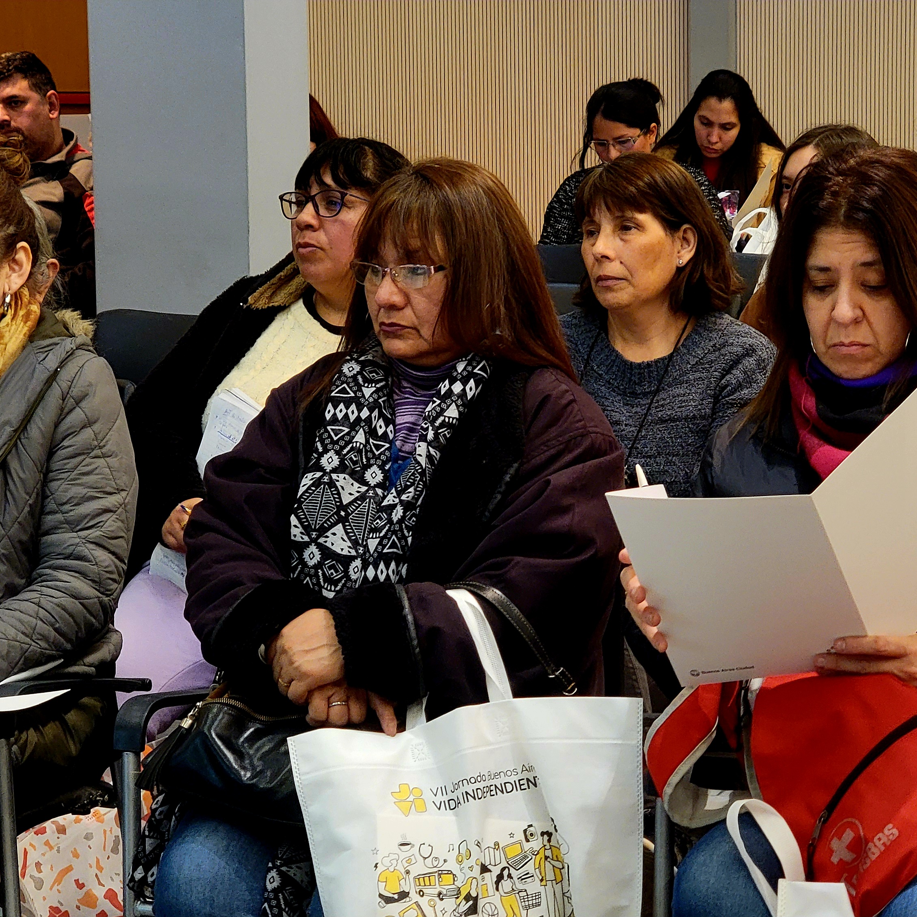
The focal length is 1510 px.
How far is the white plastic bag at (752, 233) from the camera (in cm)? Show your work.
Opposite edges: (757, 207), (757, 254)
Real size: about 14.0 cm
Size in the image = 254 - 207 = 47 px
Distance from the camera = focal length * real size / size in the image = 1510 * 14.0 / 47 = 449.8 cm
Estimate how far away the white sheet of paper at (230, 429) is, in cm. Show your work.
Opposite edges: (251, 398), (198, 473)
Real size: about 18.2 cm
Size in the image = sqrt((251 - 198)^2 + (473 - 398)^2) = 92 px
Distance from the camera = focal length * real size / size in the image = 1510 * 18.2 / 92 = 298.7 cm
